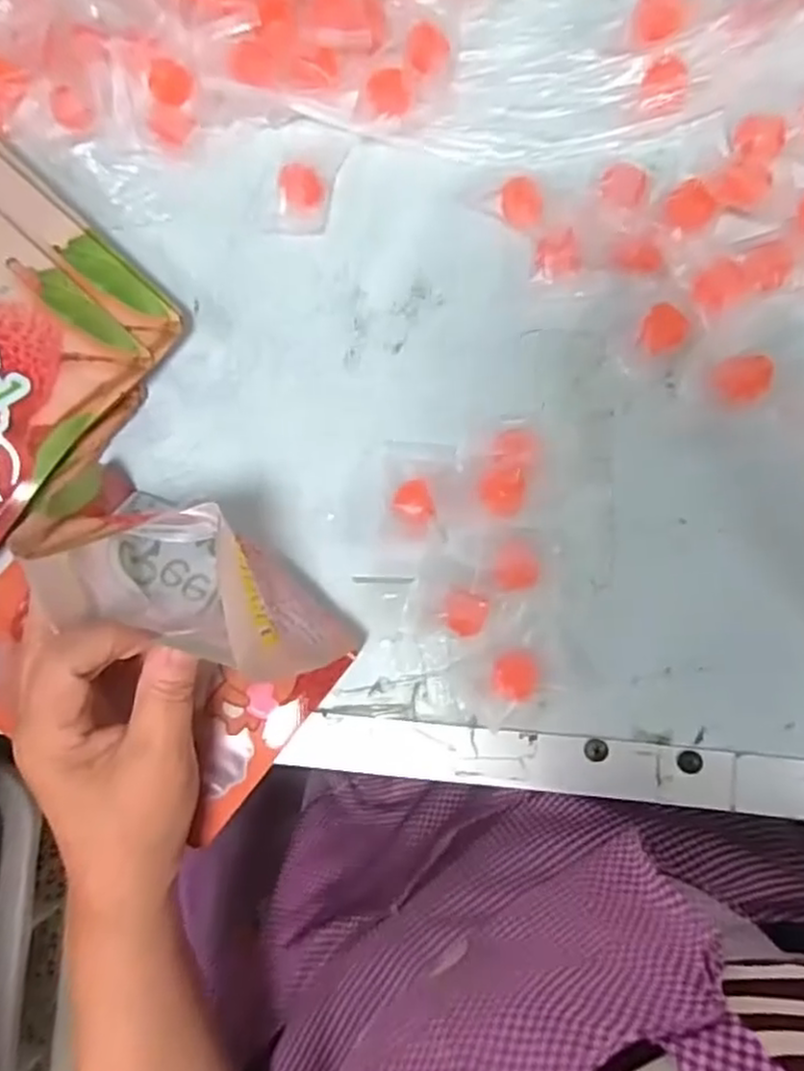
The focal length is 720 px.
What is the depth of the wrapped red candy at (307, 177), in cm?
34.5
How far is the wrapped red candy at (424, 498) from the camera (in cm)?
32.5
